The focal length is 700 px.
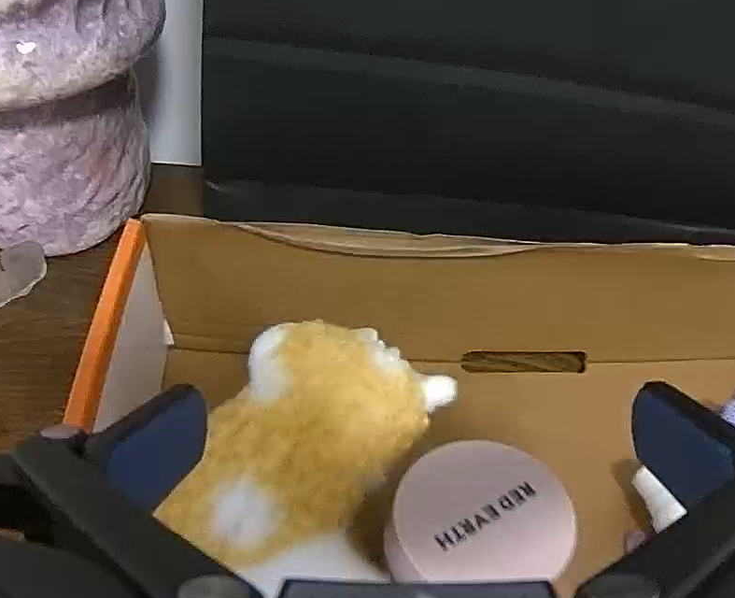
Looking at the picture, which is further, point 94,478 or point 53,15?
point 53,15

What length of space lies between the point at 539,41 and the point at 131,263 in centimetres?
16.3

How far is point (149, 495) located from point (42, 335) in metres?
0.206

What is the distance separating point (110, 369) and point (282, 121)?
113 mm

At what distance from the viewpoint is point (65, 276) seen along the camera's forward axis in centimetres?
31.9

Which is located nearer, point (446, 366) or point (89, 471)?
point (89, 471)

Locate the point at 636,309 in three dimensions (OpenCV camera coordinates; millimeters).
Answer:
(116, 6, 286)

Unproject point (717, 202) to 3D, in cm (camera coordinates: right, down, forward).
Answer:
(15.4, -4.0, 27.9)

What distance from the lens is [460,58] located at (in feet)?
0.778

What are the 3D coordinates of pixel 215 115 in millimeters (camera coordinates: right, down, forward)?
(-59, -69, 256)

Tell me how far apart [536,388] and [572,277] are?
0.055m

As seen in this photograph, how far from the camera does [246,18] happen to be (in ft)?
0.749

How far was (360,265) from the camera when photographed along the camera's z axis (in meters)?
0.261

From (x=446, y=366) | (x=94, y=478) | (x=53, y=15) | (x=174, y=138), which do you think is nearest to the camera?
(x=94, y=478)

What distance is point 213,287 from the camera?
10.45 inches

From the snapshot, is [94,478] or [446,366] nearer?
[94,478]

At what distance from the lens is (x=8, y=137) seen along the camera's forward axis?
27.7 centimetres

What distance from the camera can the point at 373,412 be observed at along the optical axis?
21.7 centimetres

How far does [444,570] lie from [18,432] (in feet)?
0.584

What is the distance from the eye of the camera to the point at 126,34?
263mm

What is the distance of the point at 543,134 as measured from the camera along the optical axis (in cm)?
25.8

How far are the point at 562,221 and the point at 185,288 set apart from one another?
0.157 metres

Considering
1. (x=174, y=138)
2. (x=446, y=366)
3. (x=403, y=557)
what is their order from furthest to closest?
(x=174, y=138) → (x=446, y=366) → (x=403, y=557)
